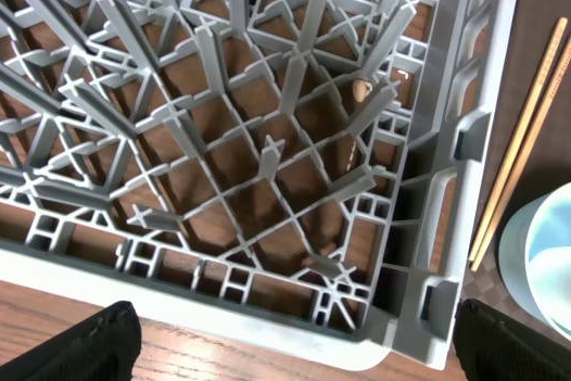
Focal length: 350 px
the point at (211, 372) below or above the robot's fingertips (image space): below
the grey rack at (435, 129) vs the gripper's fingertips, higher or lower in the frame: higher
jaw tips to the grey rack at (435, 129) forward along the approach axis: 17 cm
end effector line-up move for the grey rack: right 10 cm, up 1 cm
